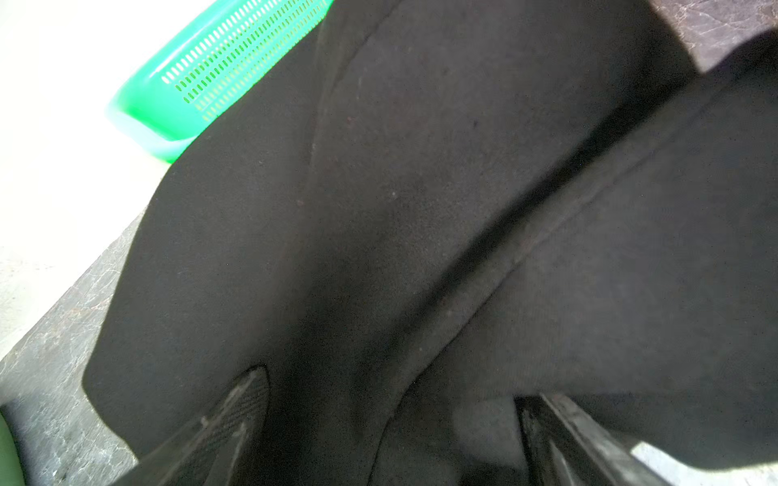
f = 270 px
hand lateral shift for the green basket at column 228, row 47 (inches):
left by 8.0
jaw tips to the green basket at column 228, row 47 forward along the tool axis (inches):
13.5
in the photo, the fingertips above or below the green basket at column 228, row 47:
below
